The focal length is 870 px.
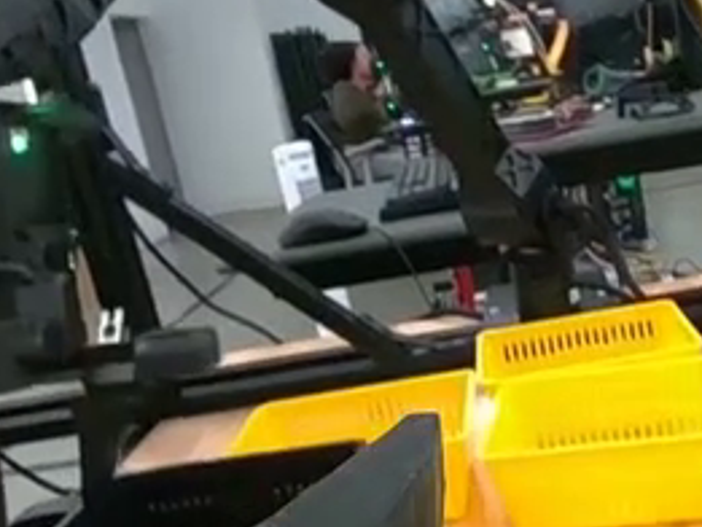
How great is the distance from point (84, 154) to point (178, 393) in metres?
0.222

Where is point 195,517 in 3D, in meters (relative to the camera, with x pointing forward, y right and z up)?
(0.529, -0.087, -0.148)

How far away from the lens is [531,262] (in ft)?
2.441

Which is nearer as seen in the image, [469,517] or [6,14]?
[6,14]

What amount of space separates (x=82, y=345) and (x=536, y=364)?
32.6cm

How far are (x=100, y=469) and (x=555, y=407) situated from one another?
0.272 m

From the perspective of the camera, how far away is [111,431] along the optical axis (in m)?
0.458

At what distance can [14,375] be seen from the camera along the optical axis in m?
0.402

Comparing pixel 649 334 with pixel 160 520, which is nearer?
pixel 160 520

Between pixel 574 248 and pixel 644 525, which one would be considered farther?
pixel 574 248

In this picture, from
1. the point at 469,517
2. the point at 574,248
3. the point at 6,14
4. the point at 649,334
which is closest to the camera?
the point at 6,14

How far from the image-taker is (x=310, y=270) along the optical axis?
3.760 feet

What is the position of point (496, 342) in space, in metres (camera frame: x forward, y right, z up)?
(0.657, 0.111, -0.060)

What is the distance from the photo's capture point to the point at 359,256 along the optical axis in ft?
3.709

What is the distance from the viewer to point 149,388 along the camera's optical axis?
0.457 m

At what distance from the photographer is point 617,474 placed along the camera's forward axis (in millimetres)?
440

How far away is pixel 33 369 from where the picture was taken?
40.8 centimetres

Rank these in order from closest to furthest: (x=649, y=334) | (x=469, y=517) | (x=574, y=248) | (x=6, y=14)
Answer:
(x=6, y=14) < (x=469, y=517) < (x=649, y=334) < (x=574, y=248)

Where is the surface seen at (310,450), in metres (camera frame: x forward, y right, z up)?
(0.510, -0.021, -0.107)

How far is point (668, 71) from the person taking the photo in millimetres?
1314

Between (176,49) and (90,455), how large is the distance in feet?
14.290

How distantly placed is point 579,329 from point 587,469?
218mm

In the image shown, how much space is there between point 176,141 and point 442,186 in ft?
12.133
